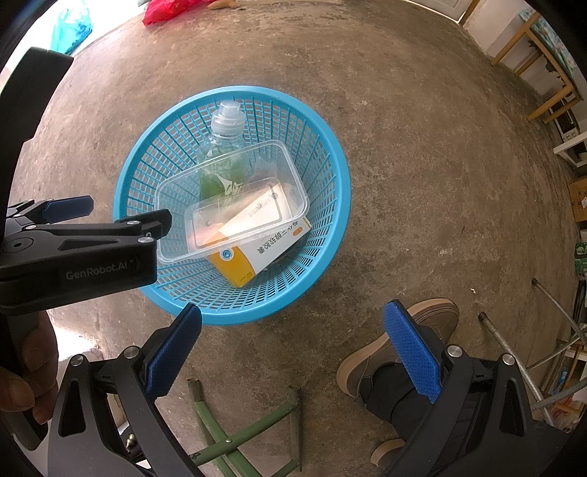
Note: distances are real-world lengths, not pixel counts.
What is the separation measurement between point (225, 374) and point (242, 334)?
0.322 feet

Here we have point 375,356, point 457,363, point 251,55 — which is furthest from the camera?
point 251,55

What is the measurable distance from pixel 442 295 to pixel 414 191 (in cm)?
21.9

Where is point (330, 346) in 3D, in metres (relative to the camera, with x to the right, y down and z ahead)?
(0.070, 0.187, 0.374)

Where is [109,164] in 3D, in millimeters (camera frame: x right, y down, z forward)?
(-461, -197, 413)

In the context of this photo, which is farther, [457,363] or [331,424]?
[331,424]

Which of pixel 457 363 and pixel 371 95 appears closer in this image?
pixel 457 363

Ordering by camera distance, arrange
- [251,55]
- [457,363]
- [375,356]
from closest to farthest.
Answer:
[457,363] → [375,356] → [251,55]

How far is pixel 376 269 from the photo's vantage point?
0.382 m

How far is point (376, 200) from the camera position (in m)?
0.390

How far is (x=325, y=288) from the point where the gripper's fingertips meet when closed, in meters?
0.261

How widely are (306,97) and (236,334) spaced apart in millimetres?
491

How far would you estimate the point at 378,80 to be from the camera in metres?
0.416

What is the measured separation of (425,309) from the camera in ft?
1.141

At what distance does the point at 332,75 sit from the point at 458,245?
1.557 feet

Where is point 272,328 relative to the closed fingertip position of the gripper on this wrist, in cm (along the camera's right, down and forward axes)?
(-3.4, 11.3, 24.5)

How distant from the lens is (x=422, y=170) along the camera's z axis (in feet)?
1.298

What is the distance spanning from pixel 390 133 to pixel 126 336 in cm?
71.8

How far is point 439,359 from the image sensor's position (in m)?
0.061

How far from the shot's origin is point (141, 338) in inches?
14.43

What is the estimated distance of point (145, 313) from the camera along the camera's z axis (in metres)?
0.368

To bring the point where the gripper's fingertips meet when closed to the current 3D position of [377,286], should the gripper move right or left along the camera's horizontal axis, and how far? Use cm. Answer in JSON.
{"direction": "right", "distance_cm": 15.4}

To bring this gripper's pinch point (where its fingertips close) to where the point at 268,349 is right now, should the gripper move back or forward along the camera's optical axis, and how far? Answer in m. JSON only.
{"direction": "forward", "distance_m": 0.242}

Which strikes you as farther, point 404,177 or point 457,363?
point 404,177

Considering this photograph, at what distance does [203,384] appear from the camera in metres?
0.363

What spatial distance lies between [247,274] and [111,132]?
57.0cm

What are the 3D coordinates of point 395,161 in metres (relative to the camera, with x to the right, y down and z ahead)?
(0.207, -0.162, 0.396)
